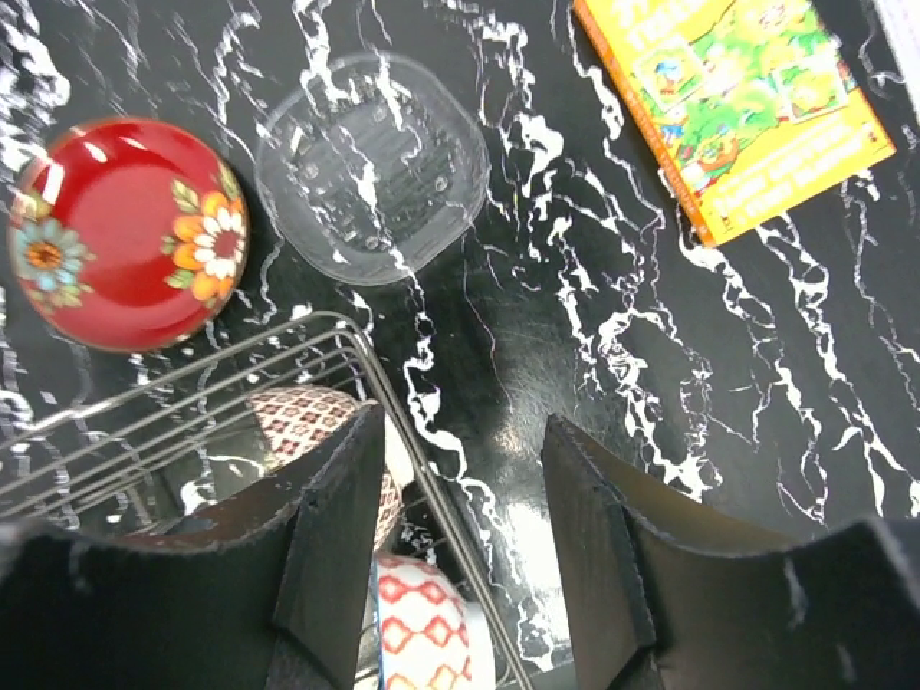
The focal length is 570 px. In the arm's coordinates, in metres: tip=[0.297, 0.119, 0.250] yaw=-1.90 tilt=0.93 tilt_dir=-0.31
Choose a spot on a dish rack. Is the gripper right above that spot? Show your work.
Dish rack: pixel (164, 427)
Going straight down, the gripper lands at: (474, 399)
Offset right in the picture ≈ -0.215 m
Offset up in the picture ≈ -0.017 m
Picture right, in the arm's axes = (cos(yaw), sin(yaw)) = (cos(-1.90), sin(-1.90)) = (-0.323, -0.946)
Picture up, in the arm's axes = (-sin(yaw), cos(yaw)) = (0.946, -0.323)
Move = offset right × picture right + offset up × picture up = -0.215 × (-0.323, -0.946) + (-0.017) × (0.946, -0.323) = (0.053, 0.209) m
Target = tip + move = (0.297, 0.119) + (0.053, 0.209) = (0.350, 0.328) m
Distance to move = √(0.053² + 0.209²) = 0.216 m
Lined up (within 0.02 m)? 0.216 ≥ 0.02, so no
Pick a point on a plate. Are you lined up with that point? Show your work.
Plate: pixel (130, 230)
Going straight down, the gripper lands at: (474, 399)
Offset right in the picture ≈ -0.236 m
Offset up in the picture ≈ 0.118 m
Picture right, in the arm's axes = (cos(yaw), sin(yaw)) = (cos(-1.90), sin(-1.90)) = (-0.323, -0.946)
Picture up, in the arm's axes = (-sin(yaw), cos(yaw)) = (0.946, -0.323)
Move = offset right × picture right + offset up × picture up = -0.236 × (-0.323, -0.946) + 0.118 × (0.946, -0.323) = (0.188, 0.185) m
Target = tip + move = (0.297, 0.119) + (0.188, 0.185) = (0.485, 0.304) m
Distance to move = √(0.188² + 0.185²) = 0.264 m
Lined up (within 0.02 m)? 0.264 ≥ 0.02, so no
